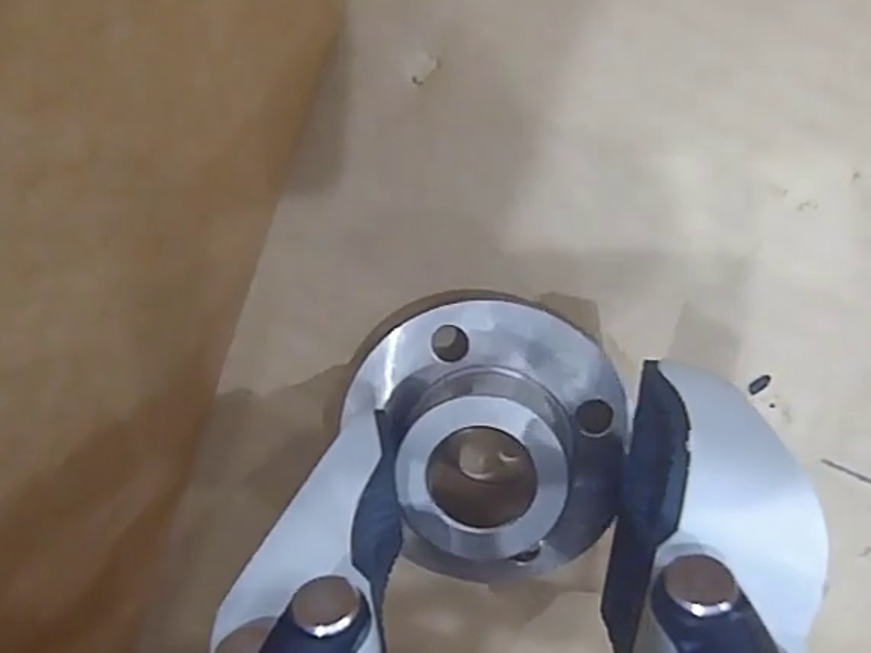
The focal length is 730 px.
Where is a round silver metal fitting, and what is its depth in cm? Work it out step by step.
Position in the image: (505, 406)
Opposite edges: (438, 300), (557, 565)
Size in the image = sqrt((557 - 438)^2 + (565 - 300)^2) = 290 px
Actual size: about 5.5 cm
Distance = focal length * actual size / size in the image = 730 * 5.5 / 290 = 13.8 cm
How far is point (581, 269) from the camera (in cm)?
14.8
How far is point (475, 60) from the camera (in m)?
0.137
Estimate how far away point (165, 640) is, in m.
0.171
